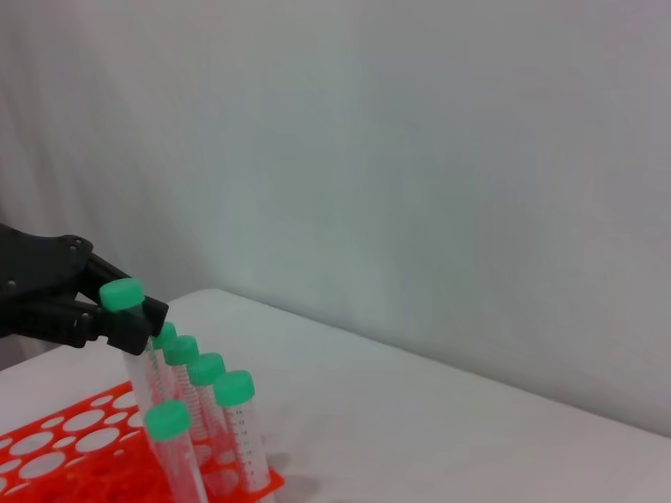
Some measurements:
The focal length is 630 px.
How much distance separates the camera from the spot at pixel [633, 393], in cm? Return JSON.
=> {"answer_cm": 44.6}
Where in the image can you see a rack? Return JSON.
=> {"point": [63, 452]}
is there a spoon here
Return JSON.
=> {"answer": false}
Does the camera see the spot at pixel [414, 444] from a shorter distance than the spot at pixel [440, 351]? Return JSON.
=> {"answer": true}
